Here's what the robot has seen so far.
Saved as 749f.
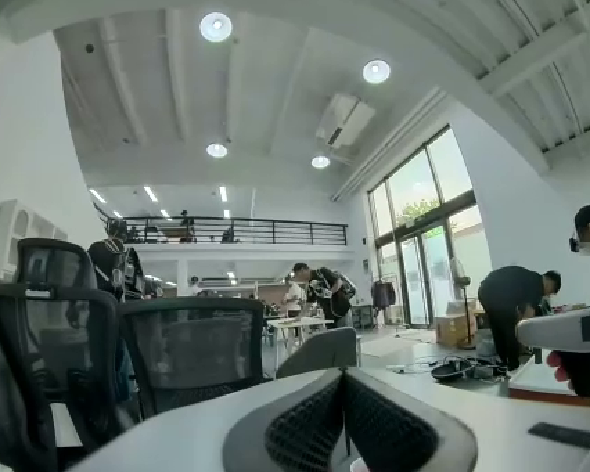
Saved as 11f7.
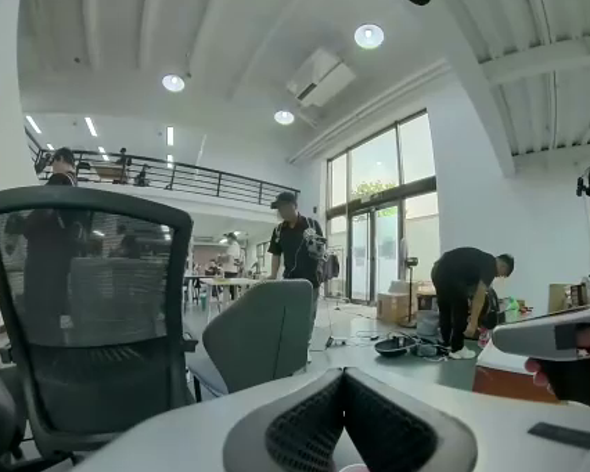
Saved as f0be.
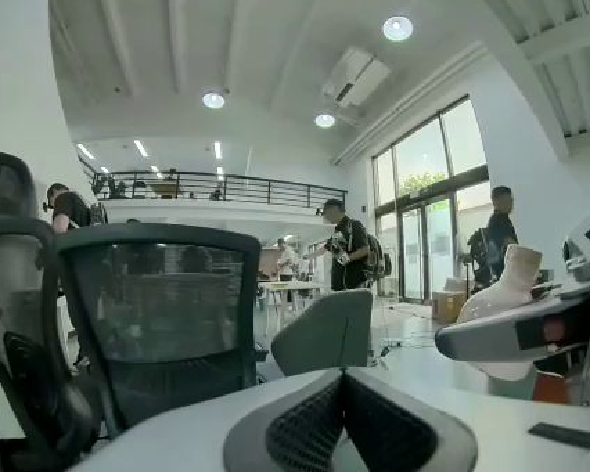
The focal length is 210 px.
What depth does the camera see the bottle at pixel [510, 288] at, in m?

The depth is 0.10 metres.

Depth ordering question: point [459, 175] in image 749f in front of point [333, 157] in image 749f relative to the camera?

yes

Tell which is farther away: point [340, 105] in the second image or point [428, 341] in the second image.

That's point [340, 105] in the second image.

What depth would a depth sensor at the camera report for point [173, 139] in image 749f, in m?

Maybe 4.89 metres.

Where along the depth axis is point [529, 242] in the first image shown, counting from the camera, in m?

Roughly 1.85 metres.

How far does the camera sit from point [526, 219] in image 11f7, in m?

It's about 1.88 metres away.

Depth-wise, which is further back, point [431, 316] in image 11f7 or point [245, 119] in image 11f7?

Point [245, 119] in image 11f7, it's more distant.

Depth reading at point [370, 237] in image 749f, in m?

Point [370, 237] in image 749f sits about 5.53 metres away.

